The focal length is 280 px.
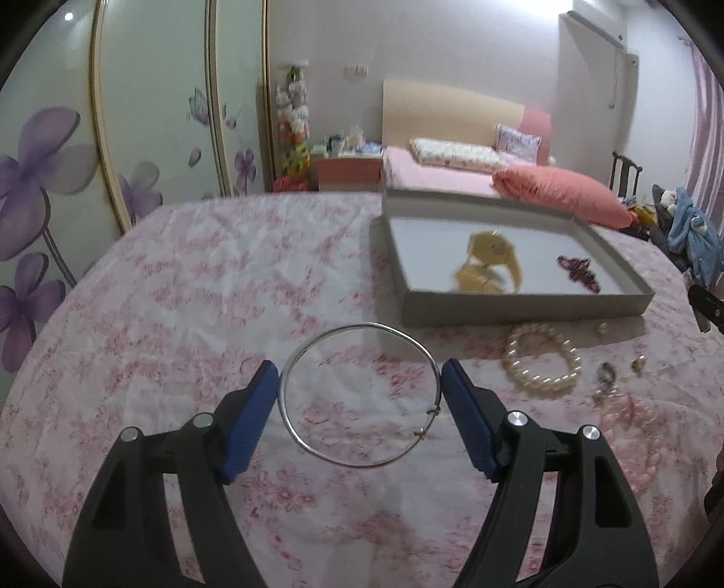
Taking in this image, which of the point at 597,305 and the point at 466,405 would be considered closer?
the point at 466,405

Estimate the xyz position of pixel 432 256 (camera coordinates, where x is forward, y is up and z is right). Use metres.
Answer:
(0.276, 0.040, 0.072)

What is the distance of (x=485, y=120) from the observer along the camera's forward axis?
170.6 centimetres

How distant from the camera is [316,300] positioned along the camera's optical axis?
223 mm

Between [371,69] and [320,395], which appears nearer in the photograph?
[320,395]

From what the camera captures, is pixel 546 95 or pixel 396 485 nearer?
pixel 396 485

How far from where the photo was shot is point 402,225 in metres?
0.324

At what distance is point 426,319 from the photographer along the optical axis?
19.7 centimetres

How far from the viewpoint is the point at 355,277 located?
0.807 feet

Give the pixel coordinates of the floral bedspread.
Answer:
(181, 294)

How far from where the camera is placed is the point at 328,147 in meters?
1.794

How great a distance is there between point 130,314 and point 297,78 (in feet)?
6.562

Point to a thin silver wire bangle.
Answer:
(360, 395)

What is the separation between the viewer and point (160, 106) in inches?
25.90

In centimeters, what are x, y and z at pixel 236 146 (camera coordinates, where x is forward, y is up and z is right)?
(135.0, 87.7, -73.8)

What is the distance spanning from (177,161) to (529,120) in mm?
2453

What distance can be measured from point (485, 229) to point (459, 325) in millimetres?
186

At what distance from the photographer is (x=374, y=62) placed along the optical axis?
1.523m

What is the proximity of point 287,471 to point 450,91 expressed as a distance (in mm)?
2313
